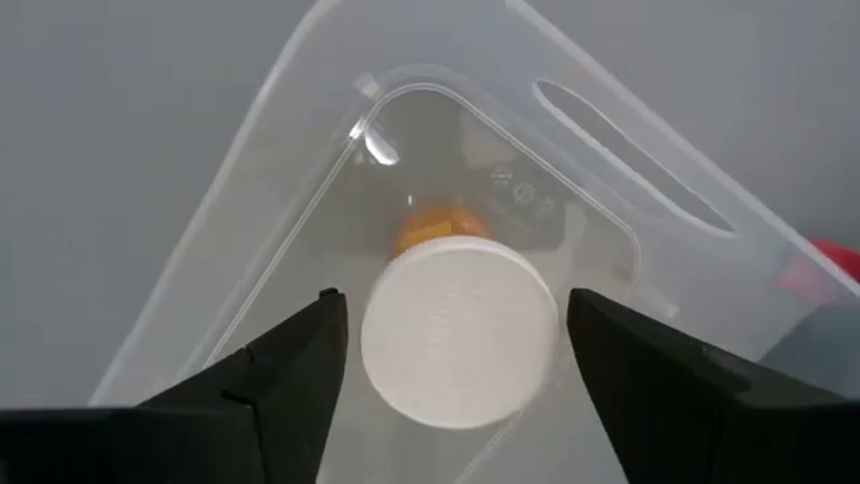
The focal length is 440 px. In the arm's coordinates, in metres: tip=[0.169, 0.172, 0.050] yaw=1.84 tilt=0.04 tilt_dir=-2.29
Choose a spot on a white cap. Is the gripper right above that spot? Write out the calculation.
White cap: pixel (460, 326)
Going straight down, the gripper lands at: (468, 312)
Gap right in the image ≈ -0.003 m
Gap up in the image ≈ 0.003 m
Image right, in the arm's axes = (cos(yaw), sin(yaw)) = (cos(1.84), sin(1.84)) = (-0.266, 0.964)
Image up, in the arm's axes = (-sin(yaw), cos(yaw)) = (-0.964, -0.266)
Move = gap right × image right + gap up × image up = -0.003 × (-0.266, 0.964) + 0.003 × (-0.964, -0.266) = (-0.002, -0.004) m
Target = tip + move = (0.169, 0.172) + (-0.002, -0.004) = (0.167, 0.168) m
Length of the move = √((-0.002)² + (-0.004)²) = 0.004 m
Lined up (within 0.02 m)? 0.004 < 0.02, so yes
